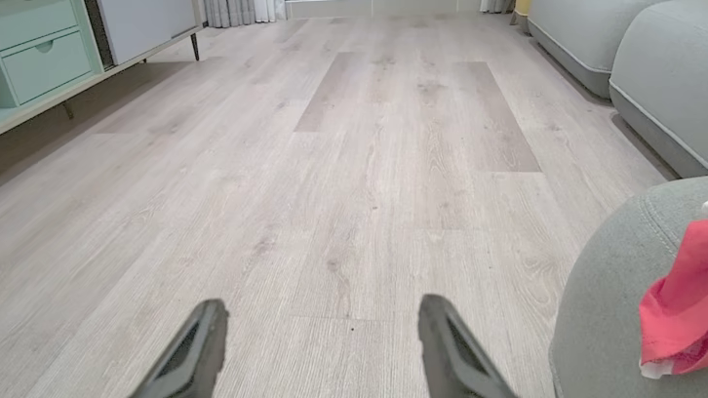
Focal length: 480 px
Ranking point (592, 140) and point (49, 240) by depth, the farther comes out as point (592, 140).
The estimated distance from point (79, 276) to point (49, 240) is 214 millimeters.
Point (296, 14) sits 4088 millimeters from the camera.
